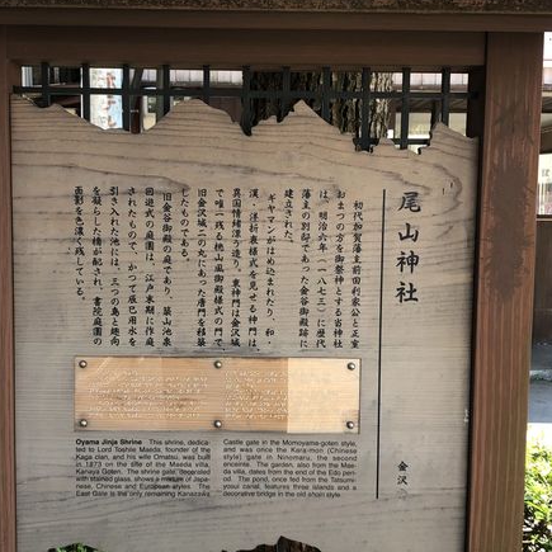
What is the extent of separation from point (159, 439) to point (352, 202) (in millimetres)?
834

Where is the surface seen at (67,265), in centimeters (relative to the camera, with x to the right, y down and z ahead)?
(-57, -3, 215)

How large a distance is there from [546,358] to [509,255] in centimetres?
838

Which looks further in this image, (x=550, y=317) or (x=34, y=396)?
(x=550, y=317)

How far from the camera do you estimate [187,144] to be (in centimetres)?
215

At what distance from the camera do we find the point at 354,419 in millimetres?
2206

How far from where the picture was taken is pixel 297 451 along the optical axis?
221 cm

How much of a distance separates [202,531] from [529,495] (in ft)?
6.21

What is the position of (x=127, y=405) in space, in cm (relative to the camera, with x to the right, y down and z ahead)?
(-41, 35, 217)

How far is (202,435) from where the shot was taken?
218 centimetres

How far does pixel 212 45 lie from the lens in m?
2.12

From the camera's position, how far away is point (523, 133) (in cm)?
217

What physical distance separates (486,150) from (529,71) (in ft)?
0.77

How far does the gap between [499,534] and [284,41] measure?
1.46 m

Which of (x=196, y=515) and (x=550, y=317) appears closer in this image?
(x=196, y=515)

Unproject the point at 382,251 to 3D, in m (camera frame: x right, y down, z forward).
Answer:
(0.29, -0.07, 2.20)

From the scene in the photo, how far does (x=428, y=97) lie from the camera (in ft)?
7.82

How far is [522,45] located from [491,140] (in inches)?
10.2

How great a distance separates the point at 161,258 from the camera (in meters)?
2.17

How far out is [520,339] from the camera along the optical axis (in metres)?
2.21
